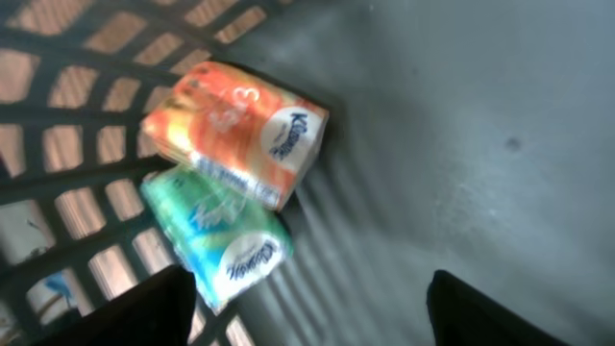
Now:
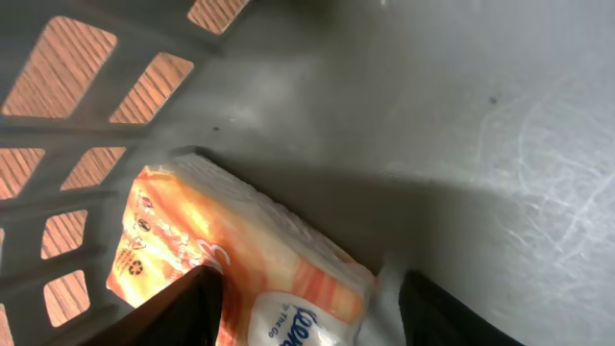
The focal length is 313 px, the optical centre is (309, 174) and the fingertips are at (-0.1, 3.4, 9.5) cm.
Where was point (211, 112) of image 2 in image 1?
[263, 47]
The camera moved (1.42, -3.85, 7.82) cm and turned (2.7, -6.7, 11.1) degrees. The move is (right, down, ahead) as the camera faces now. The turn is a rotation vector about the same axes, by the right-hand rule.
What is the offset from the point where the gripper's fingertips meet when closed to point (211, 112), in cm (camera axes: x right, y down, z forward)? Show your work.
Match in image 1: (263, 47)
Lens distortion: small
With the camera's turn undone = (263, 47) rotated by (-2.7, 6.7, -11.1) degrees = (279, 73)
Parallax in x = 279 - 211 = 68 px
Pixels from centre = 279 - 309 = -30 px
Depth = (focal length · move right - pixels from centre · move ahead) / parallax = (313 · 1.42 - (-30) · 7.82) / 68 = (444.46 - (-234.6)) / 68 = 679.06 / 68 = 10.0 cm
Right of the camera = (x - centre x) · depth / focal length = (211 - 309) · 10.0 / 313 = -3.1 cm
Down from the camera = (y - centre y) · depth / focal length = (112 - 174) · 10.0 / 313 = -2.0 cm
From the fingertips = (right, down, depth) - fingertips = (-3.1, -2.0, 10.0) - (-0.1, 3.4, 9.5) = (-3.0, -5.4, 0.5) cm
Is that point where the fingertips would close? no
